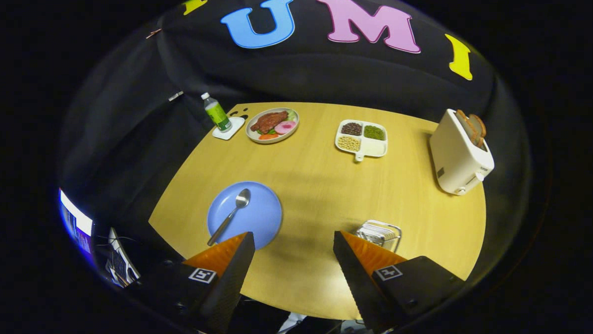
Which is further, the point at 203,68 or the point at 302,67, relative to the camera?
the point at 203,68

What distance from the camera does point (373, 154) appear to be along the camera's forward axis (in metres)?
0.413

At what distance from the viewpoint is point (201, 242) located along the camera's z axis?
1.131 feet

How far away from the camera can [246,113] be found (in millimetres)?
742

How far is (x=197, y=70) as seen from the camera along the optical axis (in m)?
0.630

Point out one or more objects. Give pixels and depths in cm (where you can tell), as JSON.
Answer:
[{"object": "metal spoon", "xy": [231, 215], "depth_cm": 36.9}, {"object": "white toaster", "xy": [460, 154]}, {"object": "bottle", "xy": [216, 112], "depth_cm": 56.2}, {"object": "white wire cutlery holder", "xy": [379, 233]}, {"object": "wooden table", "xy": [321, 186], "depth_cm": 39.7}, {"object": "blue plate", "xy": [256, 217], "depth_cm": 36.7}]

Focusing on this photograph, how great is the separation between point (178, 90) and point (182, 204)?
86.6cm

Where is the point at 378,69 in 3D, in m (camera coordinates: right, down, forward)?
(0.311, -0.431, 0.449)

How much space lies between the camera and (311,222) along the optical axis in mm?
342

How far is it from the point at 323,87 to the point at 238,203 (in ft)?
2.000

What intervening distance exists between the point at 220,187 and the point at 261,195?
15.7 cm

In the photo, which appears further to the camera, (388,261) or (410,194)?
(410,194)

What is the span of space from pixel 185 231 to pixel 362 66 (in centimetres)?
89.6

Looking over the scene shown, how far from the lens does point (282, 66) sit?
0.568m

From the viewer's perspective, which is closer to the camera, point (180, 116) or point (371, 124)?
point (371, 124)

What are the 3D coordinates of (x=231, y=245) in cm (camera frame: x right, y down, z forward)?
(-5.2, 7.1, 10.9)

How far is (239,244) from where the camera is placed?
0.111 metres

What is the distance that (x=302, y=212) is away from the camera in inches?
14.24
